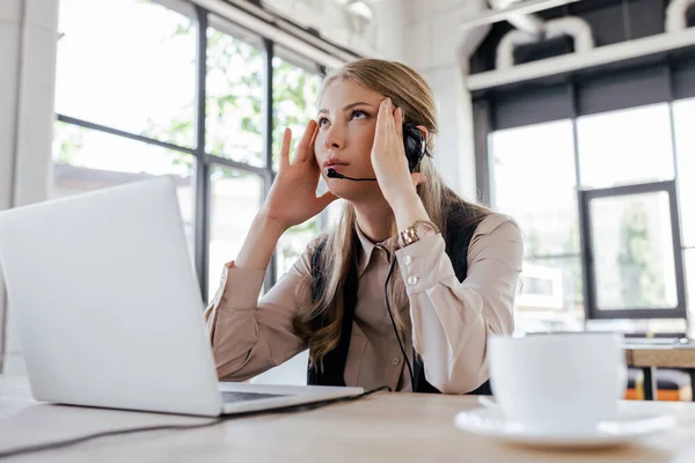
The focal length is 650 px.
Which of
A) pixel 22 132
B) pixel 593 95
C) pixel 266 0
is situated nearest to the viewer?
pixel 22 132

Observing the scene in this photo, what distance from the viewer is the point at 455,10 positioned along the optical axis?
603 centimetres

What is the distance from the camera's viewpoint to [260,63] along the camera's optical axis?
5.00 metres

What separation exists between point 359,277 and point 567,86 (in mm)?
4734

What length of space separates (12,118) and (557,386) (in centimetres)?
323

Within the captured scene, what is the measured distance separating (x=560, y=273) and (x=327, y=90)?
445cm

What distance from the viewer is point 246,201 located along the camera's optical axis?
15.7ft

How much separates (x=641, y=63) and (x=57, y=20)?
172 inches

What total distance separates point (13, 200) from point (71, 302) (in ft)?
8.59

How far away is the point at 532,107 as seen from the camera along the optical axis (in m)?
5.86

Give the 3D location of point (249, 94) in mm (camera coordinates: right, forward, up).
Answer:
(-732, 4883, 1027)

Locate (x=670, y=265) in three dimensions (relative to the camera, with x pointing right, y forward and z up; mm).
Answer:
(2517, 5094, -267)

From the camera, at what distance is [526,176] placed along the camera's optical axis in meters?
5.79

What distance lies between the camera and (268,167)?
16.0ft

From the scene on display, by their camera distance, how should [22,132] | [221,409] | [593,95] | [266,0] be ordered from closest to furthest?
[221,409] < [22,132] < [266,0] < [593,95]

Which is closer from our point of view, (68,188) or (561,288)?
(68,188)

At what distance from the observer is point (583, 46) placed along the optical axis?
540 centimetres

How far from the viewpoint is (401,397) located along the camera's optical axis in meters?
0.89

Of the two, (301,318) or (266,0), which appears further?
(266,0)

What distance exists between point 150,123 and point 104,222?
11.5ft

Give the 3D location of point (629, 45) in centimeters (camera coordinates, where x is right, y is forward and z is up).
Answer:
(224, 518, 147)

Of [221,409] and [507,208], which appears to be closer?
[221,409]

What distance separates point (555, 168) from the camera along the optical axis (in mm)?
5641
